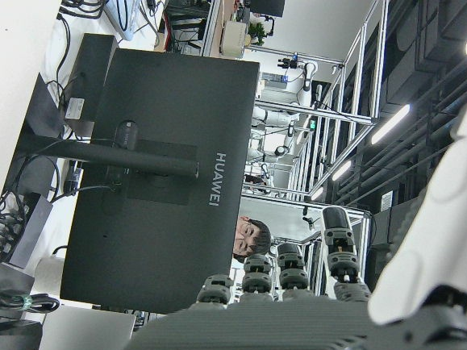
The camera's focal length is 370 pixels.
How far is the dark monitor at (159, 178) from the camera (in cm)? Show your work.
Real size ≈ 51.9 cm
Endpoints: (140, 309), (178, 56)
Apparent size = √((178 − 140)² + (309 − 56)²) = 256 px
Depth = focal length × real size / apparent size = 370 × 51.9 / 256 = 75.0 cm
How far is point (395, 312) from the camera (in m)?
0.08
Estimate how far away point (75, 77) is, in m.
0.81
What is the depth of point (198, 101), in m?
0.77
